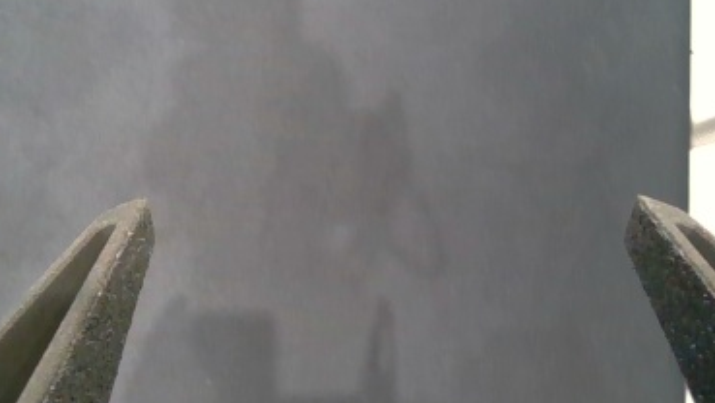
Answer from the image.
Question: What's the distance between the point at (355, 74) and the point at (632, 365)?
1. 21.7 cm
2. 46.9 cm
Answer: 1

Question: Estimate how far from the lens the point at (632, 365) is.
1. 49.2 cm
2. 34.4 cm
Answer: 2

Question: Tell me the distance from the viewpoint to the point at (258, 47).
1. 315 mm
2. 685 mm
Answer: 1

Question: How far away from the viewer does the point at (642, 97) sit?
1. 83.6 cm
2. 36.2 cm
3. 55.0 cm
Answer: 2

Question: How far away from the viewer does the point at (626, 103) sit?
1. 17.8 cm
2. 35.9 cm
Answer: 2

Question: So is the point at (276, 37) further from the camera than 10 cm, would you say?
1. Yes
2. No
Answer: 1

